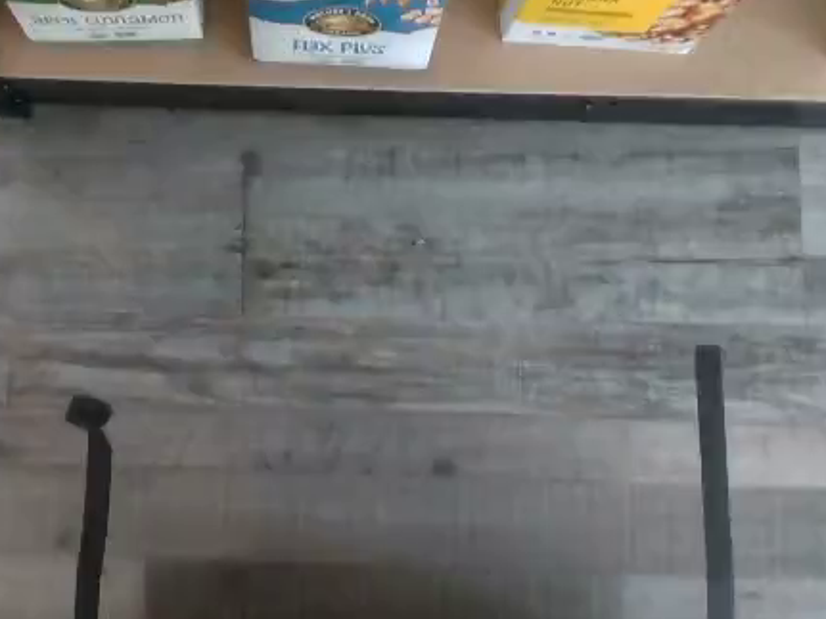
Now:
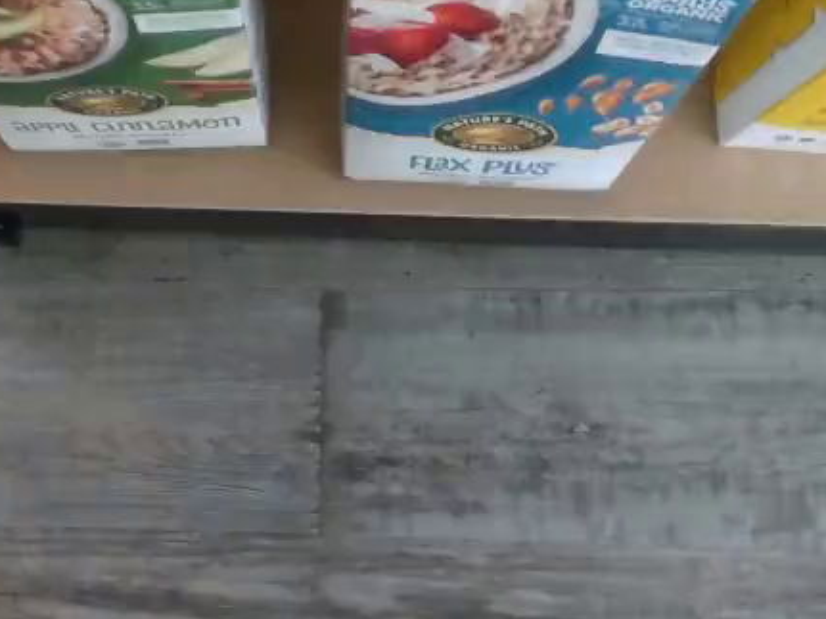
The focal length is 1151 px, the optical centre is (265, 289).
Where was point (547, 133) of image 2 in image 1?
[374, 21]
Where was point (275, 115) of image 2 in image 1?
[208, 20]
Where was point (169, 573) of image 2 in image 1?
[137, 342]
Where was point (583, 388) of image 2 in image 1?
[422, 214]
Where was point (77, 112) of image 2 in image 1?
[76, 8]
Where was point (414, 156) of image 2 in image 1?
[295, 40]
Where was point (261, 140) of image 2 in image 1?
[198, 34]
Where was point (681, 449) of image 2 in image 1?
[487, 255]
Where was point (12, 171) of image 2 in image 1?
[30, 55]
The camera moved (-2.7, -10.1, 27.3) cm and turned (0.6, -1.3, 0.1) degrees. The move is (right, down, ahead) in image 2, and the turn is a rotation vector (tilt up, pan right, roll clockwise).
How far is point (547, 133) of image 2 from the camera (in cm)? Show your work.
Match in image 1: (374, 21)
Lens distortion: small
Without the rotation = (374, 21) rotated by (-0.6, 1.3, -0.1) degrees = (400, 33)
Disparity in x = 400 - 547 = -147 px
Pixels from centre = 400 - 265 = 135 px
Depth = (focal length · move right - pixels from centre · move ahead) / disparity = (1151 · (-2.7) - 135 · 27.3) / (-147) = (-3107.7 - 3685.5) / (-147) = -6793.2 / (-147) = 46.2 cm
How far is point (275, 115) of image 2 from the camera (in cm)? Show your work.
Match in image 1: (208, 20)
Lens distortion: small
Without the rotation = (208, 20) rotated by (-0.6, 1.3, -0.1) degrees = (234, 33)
Disparity in y = 33 - 115 = -82 px
Pixels from centre = 33 - 289 = -256 px
Depth = (focal length · move down - pixels from centre · move ahead) / disparity = (1151 · (-10.1) - (-256) · 27.3) / (-82) = (-11625.1 - (-6988.8)) / (-82) = -4636.3 / (-82) = 56.5 cm
